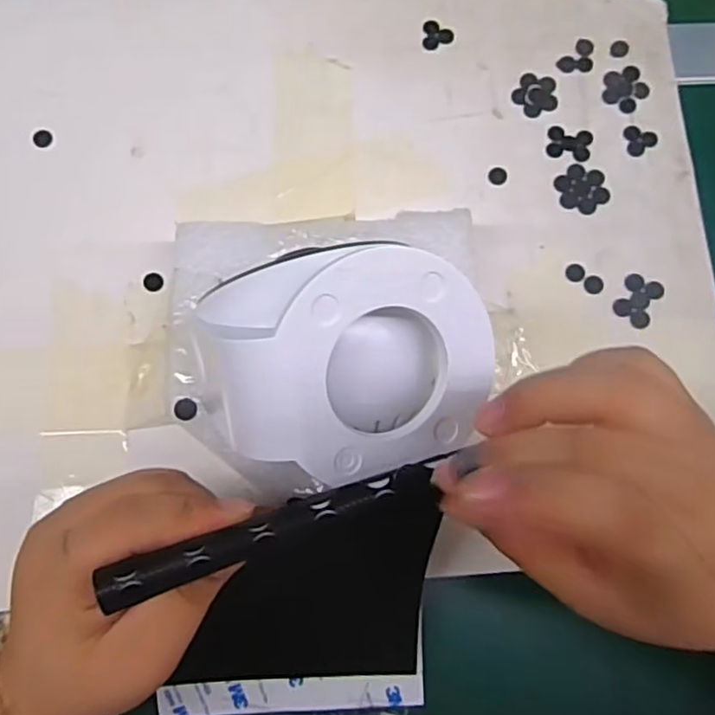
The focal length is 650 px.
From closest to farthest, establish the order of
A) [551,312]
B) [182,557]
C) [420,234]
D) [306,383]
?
[182,557] → [306,383] → [420,234] → [551,312]

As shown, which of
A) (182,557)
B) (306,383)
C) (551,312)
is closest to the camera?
(182,557)

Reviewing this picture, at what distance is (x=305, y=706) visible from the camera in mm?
303

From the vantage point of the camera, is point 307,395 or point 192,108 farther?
point 192,108

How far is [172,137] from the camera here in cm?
36.9

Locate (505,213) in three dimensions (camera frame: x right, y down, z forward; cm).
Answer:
(8.3, -8.0, 36.4)

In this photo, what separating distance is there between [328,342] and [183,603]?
99 mm

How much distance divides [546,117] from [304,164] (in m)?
0.143

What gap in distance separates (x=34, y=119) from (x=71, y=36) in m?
0.054

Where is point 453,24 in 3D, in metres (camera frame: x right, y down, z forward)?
(0.057, -0.197, 0.388)

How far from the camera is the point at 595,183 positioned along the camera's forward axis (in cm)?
37.0

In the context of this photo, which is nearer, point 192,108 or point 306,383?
point 306,383

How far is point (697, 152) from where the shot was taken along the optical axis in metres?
0.375

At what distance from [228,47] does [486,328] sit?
256 mm

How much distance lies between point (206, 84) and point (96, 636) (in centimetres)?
30.0

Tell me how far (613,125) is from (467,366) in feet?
0.732

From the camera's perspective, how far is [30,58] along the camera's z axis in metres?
0.373

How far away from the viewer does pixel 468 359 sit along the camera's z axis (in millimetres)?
237

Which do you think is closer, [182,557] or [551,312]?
[182,557]

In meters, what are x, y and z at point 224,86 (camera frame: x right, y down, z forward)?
(-0.077, -0.156, 0.377)

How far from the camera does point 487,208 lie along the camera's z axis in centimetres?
36.4

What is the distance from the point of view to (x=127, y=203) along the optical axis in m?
0.360

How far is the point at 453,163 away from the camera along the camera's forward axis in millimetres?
369
